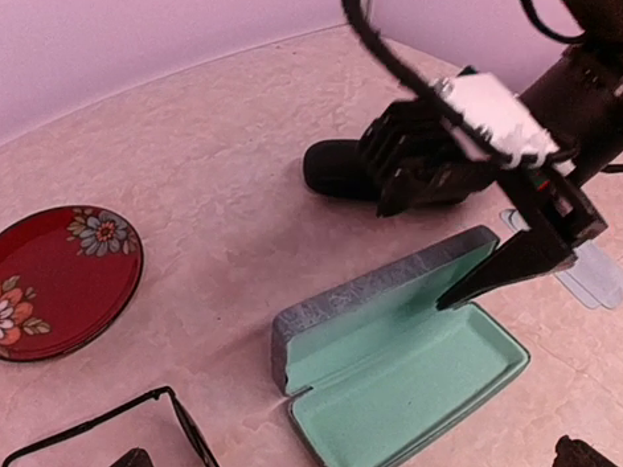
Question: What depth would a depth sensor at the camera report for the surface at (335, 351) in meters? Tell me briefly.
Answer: 0.260 metres from the camera.

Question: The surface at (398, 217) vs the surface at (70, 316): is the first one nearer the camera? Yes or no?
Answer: no

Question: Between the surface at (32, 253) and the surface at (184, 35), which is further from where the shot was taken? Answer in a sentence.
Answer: I'd go with the surface at (184, 35).

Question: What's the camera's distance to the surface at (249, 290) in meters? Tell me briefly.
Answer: 0.347 metres from the camera.

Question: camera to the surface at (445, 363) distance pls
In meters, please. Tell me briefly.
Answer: 0.305 metres from the camera.

